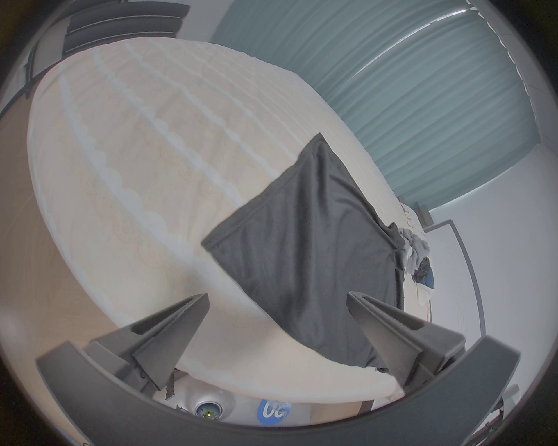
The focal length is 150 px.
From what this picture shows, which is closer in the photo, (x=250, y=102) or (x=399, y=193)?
(x=250, y=102)

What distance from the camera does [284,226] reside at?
6.91 inches

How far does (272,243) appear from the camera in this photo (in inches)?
6.15

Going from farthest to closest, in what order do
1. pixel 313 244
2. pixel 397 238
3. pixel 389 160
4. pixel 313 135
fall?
pixel 389 160 > pixel 397 238 > pixel 313 135 > pixel 313 244

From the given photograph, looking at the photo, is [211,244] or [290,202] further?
[290,202]

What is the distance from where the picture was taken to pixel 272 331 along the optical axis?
0.122 m

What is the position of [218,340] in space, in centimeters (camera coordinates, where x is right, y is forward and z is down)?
(-4.7, 9.5, 9.2)

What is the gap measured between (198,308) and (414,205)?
2210mm

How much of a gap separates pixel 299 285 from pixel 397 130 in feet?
5.538

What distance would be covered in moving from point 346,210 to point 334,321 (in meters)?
0.211

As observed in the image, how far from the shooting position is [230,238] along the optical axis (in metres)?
0.132

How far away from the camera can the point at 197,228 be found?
0.392ft

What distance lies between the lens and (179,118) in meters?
0.140

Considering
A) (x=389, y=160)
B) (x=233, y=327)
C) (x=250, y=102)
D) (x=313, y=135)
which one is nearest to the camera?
(x=233, y=327)

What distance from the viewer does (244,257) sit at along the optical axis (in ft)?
0.438

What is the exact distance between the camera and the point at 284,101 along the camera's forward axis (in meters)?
0.358

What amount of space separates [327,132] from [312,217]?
421mm

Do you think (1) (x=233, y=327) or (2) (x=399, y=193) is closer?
(1) (x=233, y=327)

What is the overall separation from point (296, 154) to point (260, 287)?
0.768 feet

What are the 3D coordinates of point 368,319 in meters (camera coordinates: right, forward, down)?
(0.047, 0.064, 0.051)

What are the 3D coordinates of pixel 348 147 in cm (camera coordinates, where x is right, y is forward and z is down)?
(31.3, 59.3, -33.8)

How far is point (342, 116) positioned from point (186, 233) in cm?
164.5

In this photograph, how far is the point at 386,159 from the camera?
126.9 centimetres
